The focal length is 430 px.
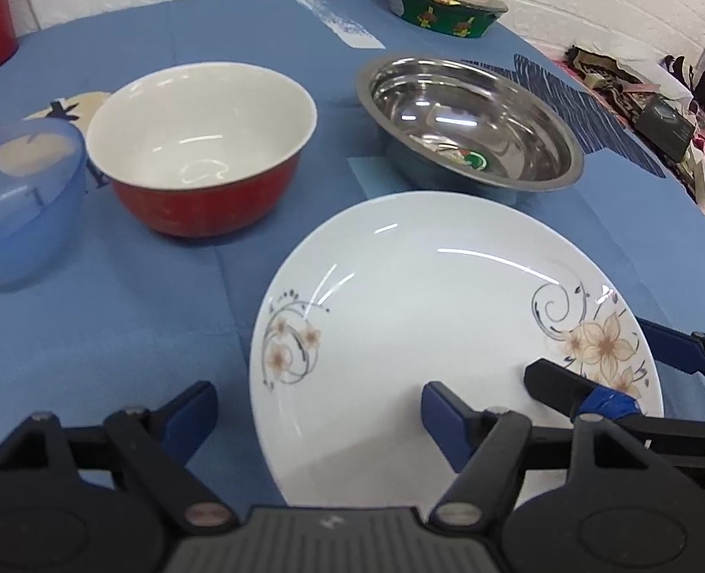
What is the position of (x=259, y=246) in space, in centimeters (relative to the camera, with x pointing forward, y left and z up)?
(20.6, 4.5, 2.0)

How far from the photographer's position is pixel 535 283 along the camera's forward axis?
0.205 m

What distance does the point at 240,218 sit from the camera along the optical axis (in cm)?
18.2

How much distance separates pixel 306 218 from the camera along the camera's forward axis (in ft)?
0.730

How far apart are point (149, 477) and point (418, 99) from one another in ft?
0.867

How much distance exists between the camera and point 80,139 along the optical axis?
0.171 m

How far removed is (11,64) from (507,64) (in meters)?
0.553

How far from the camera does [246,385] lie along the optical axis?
0.541ft

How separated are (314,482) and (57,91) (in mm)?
357

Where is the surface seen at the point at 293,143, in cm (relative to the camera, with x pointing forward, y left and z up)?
(19.7, 2.8, 6.9)

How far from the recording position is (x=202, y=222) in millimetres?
171

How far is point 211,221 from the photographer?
0.568ft

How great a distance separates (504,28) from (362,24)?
0.251 m

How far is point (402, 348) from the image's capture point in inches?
7.23

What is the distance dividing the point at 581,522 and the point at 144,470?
7.7cm

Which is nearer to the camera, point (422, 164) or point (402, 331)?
point (402, 331)

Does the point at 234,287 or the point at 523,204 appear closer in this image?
the point at 234,287

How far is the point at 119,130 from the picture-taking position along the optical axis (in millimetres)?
180

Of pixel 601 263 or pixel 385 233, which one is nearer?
pixel 385 233

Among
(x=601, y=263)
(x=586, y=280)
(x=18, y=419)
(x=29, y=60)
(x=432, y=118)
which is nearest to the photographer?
(x=18, y=419)

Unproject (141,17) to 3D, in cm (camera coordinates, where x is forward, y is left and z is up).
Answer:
(37.8, 24.0, 31.1)

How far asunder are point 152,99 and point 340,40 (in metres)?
0.252

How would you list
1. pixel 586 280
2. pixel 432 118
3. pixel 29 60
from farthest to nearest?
pixel 29 60 > pixel 432 118 > pixel 586 280
